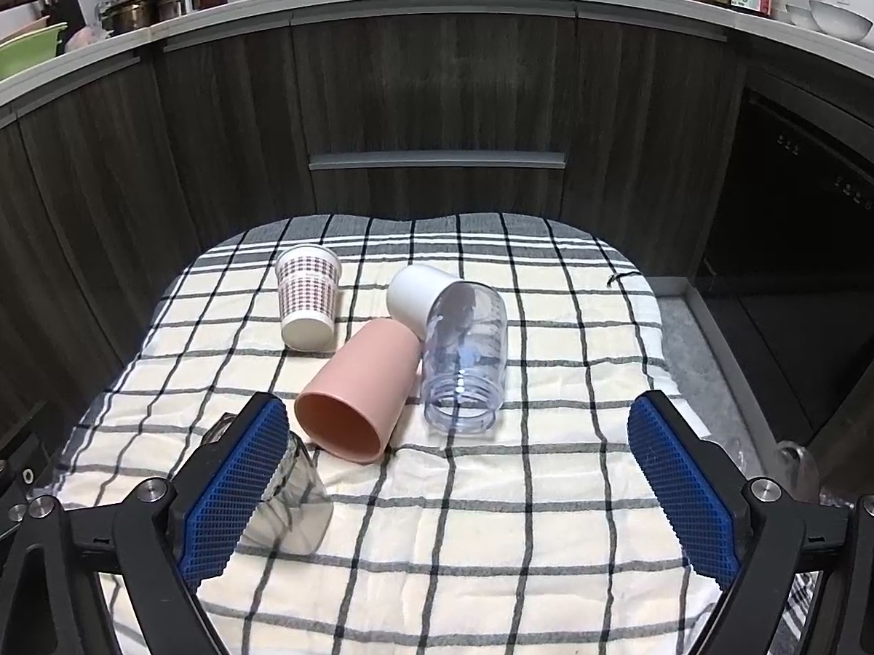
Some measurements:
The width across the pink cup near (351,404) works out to 66 mm.
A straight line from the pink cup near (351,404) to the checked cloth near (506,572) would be 156 mm long.
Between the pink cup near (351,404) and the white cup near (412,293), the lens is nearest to the pink cup.
